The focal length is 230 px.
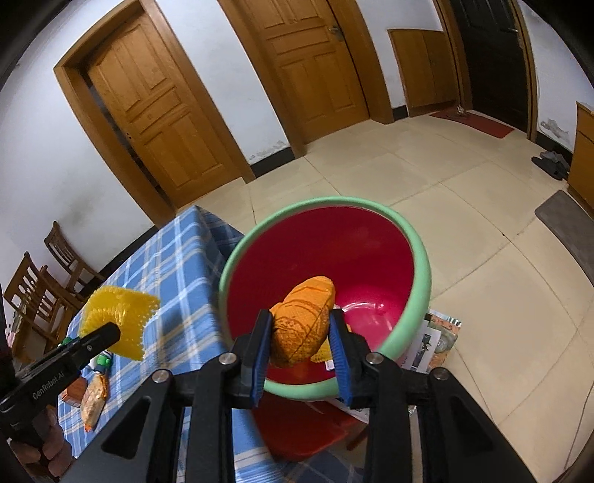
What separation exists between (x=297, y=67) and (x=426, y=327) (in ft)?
6.440

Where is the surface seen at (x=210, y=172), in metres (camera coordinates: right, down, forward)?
(-0.775, -0.760, 1.816)

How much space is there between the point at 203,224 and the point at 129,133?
1947 mm

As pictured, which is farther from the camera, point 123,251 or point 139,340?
point 123,251

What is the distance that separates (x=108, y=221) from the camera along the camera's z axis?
1525 millimetres

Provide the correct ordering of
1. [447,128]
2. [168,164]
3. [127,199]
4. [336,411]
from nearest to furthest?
[336,411] < [447,128] < [127,199] < [168,164]

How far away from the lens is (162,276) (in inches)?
11.76

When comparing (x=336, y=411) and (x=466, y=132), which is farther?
(x=466, y=132)

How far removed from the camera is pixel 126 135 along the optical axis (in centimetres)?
137.5

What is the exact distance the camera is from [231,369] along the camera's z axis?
0.070 meters

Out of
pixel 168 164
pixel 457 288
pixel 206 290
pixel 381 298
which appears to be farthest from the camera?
pixel 168 164

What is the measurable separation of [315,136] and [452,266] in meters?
1.641

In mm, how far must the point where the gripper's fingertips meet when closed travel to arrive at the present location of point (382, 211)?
168

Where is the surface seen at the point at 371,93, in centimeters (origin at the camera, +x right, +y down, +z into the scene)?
(64.8, -146.3, 155.3)

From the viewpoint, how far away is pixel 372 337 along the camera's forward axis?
39.5cm

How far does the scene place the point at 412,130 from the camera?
1.449 m

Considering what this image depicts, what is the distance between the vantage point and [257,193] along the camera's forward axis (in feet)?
5.125

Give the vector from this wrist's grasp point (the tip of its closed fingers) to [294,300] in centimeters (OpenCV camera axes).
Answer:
(-0.3, -1.4, -0.5)

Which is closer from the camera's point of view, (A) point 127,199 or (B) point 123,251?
(A) point 127,199

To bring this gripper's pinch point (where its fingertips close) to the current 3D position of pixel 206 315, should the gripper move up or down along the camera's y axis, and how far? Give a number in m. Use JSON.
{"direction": "down", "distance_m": 0.021}

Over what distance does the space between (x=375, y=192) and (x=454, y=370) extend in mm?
920

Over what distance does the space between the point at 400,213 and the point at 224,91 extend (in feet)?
4.540

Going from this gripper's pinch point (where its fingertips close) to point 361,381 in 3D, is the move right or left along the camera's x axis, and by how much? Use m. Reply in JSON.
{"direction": "right", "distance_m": 0.021}

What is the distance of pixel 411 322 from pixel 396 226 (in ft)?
0.368

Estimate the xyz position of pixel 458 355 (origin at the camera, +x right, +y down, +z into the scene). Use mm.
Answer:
(475, 287, 507)

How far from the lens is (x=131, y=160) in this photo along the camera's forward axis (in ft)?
4.773

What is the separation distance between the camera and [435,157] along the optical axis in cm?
112.9
